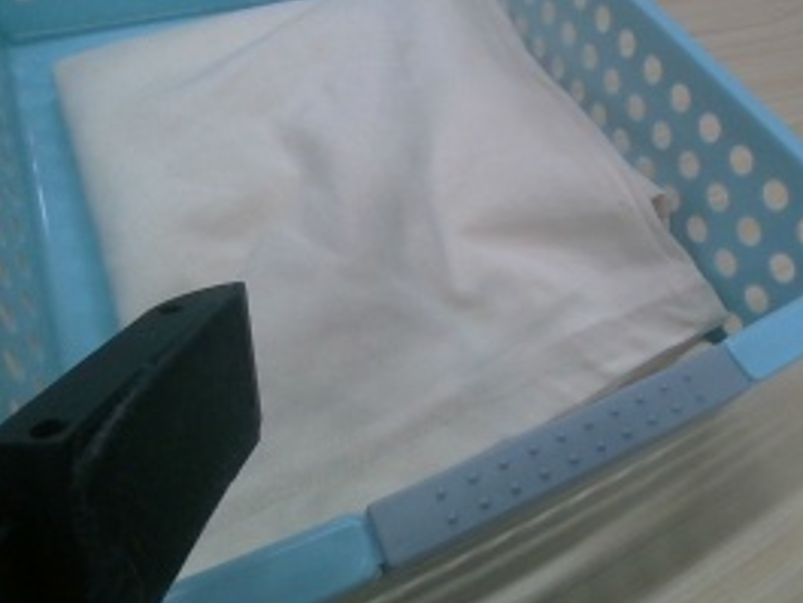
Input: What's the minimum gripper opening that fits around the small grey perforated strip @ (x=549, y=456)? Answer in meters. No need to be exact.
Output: 0.01 m.
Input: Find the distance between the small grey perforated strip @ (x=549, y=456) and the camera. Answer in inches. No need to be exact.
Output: 5 in.
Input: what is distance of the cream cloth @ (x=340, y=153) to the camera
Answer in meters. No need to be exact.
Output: 0.21 m.
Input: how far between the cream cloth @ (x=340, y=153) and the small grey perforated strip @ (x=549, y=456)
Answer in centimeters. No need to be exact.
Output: 13 cm.
